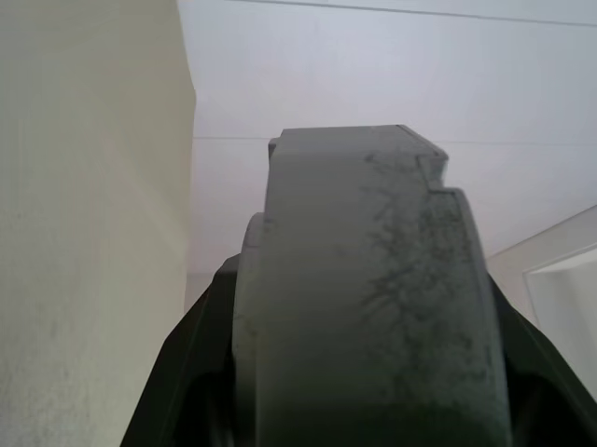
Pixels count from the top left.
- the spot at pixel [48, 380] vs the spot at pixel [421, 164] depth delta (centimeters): 13
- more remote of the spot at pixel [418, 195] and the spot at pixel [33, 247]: spot at pixel [33, 247]
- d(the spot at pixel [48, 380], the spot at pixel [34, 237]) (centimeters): 8
